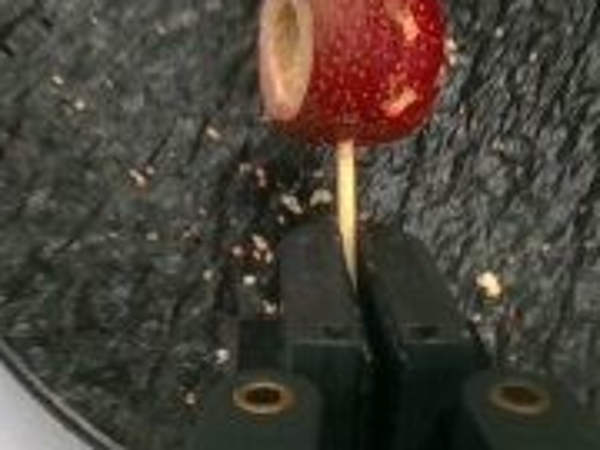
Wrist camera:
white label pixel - not visible
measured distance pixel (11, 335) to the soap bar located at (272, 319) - no soap bar in this image
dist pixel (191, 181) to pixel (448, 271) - 5 centimetres
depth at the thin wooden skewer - 10 centimetres
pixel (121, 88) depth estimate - 14 centimetres
